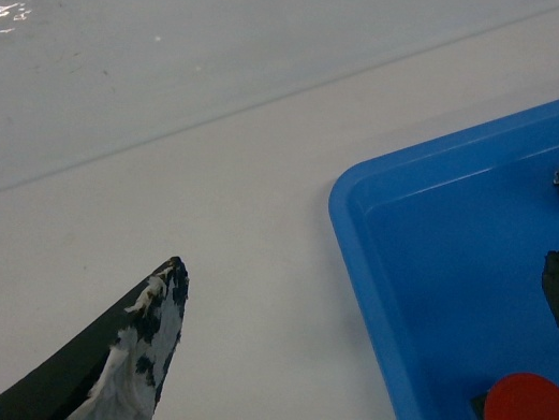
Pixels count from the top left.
(1) If this image were split down the middle into two tiles, which tile would hold the red button at (525, 395), left or right?
Solution: Right
(2) Which direction, left or right, would you tug the red button at (525, 395) to get it nearer the middle of the image?
Solution: Left
